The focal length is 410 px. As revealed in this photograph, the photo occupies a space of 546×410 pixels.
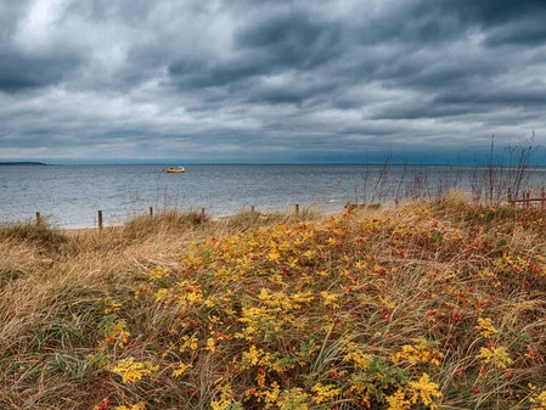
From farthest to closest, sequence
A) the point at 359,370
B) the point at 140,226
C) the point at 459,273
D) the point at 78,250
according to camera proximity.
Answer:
the point at 140,226
the point at 78,250
the point at 459,273
the point at 359,370

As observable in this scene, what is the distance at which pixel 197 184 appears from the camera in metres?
76.0

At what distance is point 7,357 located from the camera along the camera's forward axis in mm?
3469

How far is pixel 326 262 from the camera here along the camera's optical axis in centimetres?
455

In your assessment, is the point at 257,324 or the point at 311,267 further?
the point at 311,267

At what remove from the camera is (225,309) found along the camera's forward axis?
3.39m

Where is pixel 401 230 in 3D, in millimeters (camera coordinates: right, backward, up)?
(1649, -5147, -328)

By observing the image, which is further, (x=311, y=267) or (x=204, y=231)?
(x=204, y=231)

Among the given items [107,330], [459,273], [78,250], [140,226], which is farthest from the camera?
[140,226]

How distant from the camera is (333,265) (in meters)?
4.57

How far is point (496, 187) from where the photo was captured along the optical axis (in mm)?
10501

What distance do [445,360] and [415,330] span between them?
1.07 ft

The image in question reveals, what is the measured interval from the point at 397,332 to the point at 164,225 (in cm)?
760

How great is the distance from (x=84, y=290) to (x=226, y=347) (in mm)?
1997

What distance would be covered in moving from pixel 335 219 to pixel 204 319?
2.81m

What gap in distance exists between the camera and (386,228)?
5.40 m

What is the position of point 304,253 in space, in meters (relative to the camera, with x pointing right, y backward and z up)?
(0.35, -4.52, -0.54)

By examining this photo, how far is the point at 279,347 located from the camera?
9.93 ft

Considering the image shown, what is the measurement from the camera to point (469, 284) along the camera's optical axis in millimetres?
4105

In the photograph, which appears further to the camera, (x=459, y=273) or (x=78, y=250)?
(x=78, y=250)

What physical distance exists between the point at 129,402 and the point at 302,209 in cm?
812

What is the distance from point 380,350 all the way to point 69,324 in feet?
8.99

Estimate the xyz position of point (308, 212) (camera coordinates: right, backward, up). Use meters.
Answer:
(0.88, -10.12, -0.18)
